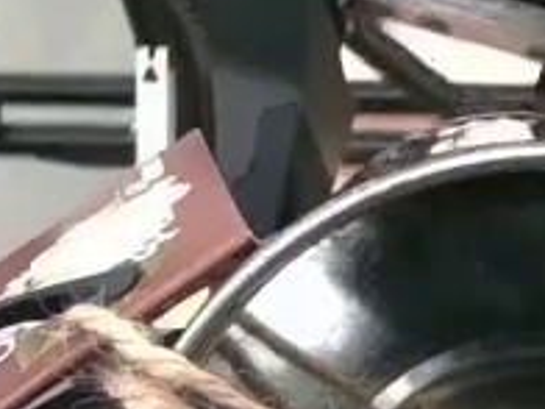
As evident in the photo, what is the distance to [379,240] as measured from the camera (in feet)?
0.250

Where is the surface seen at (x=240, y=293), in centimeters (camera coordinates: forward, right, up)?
(7.7, -0.2, -0.7)

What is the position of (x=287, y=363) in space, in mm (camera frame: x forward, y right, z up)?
(78, 2, -14)

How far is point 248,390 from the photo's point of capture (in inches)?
3.04

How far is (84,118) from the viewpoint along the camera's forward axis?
2.380ft

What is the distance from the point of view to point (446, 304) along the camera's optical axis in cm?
7.7

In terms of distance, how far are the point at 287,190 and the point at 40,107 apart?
0.614m

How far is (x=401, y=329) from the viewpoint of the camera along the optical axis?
0.078 metres

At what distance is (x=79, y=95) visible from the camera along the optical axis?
0.724 meters

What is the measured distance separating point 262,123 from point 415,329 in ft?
0.320

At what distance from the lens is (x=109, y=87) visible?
0.724 meters

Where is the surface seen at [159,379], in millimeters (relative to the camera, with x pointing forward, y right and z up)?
(77, -9, -15)

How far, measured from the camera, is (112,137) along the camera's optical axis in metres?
0.700

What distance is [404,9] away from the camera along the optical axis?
17.8cm

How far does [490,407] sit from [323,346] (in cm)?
1.5
